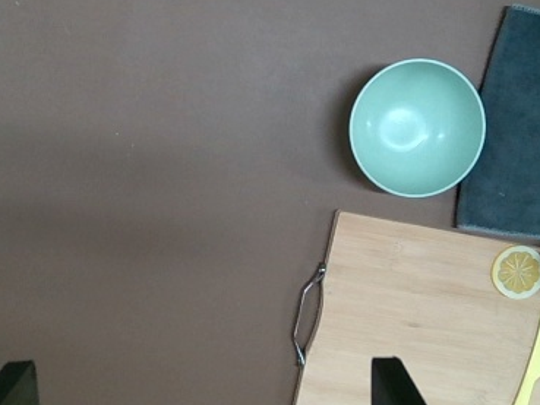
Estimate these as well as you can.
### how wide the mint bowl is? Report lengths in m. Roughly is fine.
0.13 m

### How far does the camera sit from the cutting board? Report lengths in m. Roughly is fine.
0.60 m

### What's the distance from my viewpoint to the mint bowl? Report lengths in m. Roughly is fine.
0.58 m

